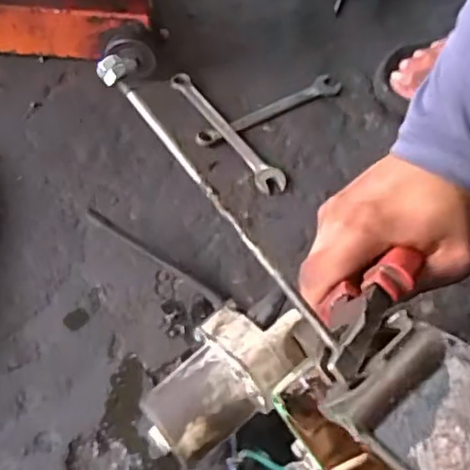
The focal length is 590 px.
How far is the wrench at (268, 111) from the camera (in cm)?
57.1
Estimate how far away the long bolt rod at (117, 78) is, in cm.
27.4
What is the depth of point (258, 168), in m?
0.549
